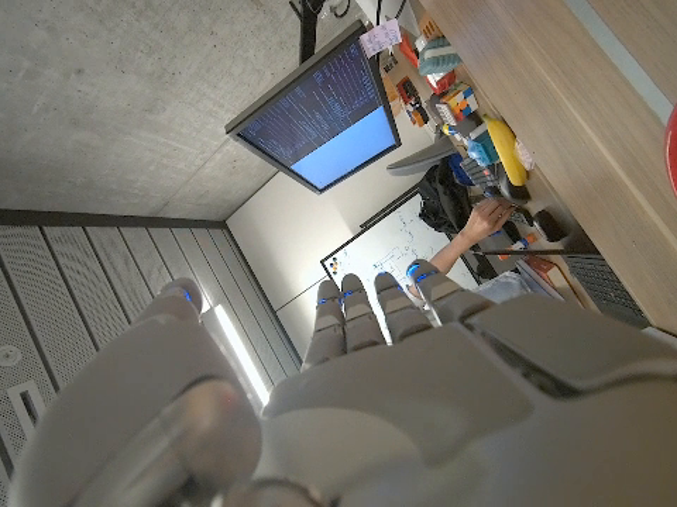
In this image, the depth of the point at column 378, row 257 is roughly 2.118 m.
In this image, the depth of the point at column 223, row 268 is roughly 2.316 m.
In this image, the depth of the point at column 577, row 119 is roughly 0.378 m.
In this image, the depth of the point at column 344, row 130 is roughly 0.983 m.
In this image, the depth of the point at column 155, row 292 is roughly 1.668 m.
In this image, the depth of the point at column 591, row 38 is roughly 0.297 m.
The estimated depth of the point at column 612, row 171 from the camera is 0.378 m.
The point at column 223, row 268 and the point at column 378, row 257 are 1.166 m apart.
